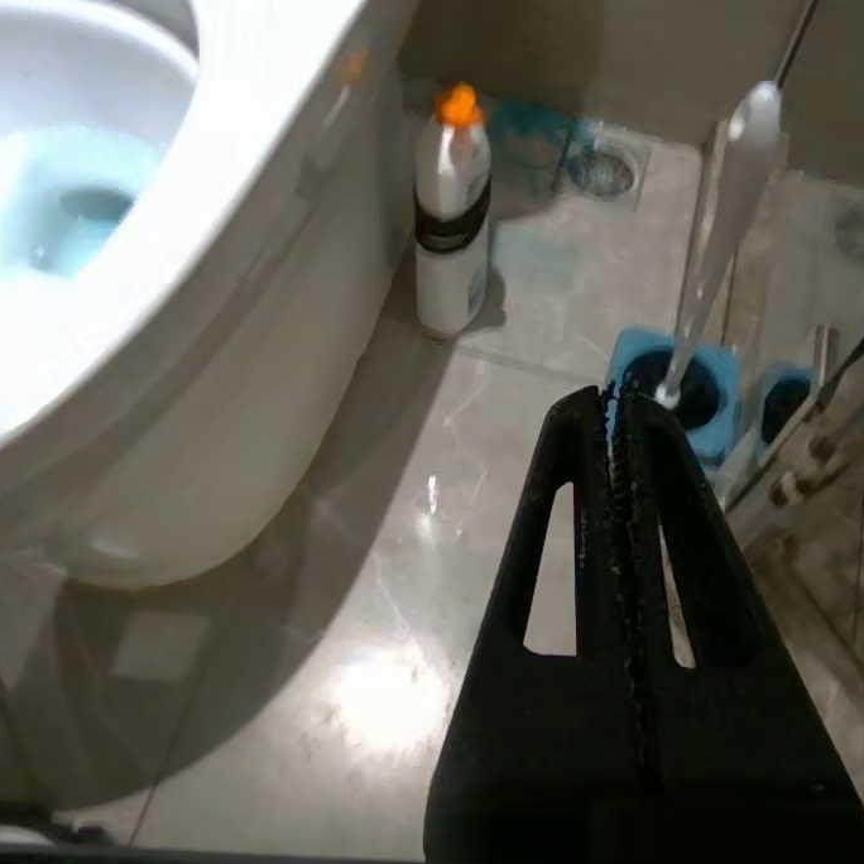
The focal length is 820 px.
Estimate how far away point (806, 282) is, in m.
0.881
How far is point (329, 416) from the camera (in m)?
0.767
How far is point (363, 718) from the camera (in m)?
0.680
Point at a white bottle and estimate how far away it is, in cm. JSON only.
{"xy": [452, 143], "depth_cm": 62.3}
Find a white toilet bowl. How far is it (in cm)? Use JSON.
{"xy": [65, 219], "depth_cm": 59.4}
